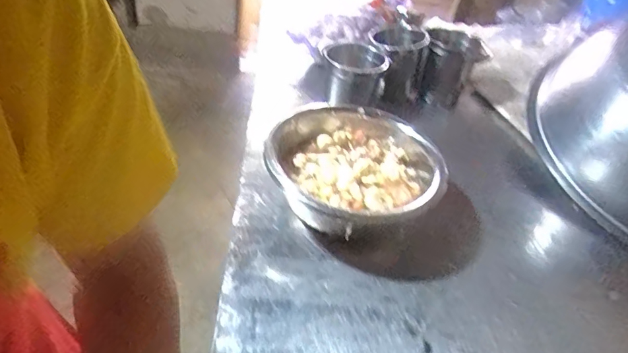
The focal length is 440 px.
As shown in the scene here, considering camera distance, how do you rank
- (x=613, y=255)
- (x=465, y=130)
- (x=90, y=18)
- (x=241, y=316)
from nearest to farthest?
1. (x=90, y=18)
2. (x=241, y=316)
3. (x=613, y=255)
4. (x=465, y=130)

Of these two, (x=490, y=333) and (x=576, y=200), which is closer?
(x=490, y=333)

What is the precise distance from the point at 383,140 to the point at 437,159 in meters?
0.11

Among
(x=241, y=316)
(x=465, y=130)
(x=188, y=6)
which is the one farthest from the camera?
(x=188, y=6)

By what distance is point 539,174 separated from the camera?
87.8cm

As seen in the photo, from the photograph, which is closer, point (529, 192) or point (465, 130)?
point (529, 192)

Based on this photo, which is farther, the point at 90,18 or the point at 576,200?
the point at 576,200

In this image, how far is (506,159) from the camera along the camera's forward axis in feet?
3.13

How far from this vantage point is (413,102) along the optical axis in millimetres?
1056

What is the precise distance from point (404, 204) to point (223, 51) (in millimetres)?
1802

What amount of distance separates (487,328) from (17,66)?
1.988ft

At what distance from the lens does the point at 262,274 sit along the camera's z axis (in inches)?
25.10

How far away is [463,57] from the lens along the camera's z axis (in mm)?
1004

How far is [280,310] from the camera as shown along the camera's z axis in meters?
0.60

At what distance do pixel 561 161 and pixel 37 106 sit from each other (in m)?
0.89

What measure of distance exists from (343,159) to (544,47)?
84.2 cm

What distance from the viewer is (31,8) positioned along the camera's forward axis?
0.643 ft

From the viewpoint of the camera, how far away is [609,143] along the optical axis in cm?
81.3

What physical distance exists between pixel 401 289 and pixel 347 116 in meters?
0.34

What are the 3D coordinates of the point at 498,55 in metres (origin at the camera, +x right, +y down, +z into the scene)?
(0.503, -0.330, 1.211)

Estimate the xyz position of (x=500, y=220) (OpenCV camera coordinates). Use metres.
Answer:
(0.352, 0.084, 0.838)

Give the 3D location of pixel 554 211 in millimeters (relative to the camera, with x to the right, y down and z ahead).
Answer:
(450, 66, 831)

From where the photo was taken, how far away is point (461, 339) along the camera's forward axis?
59.2cm
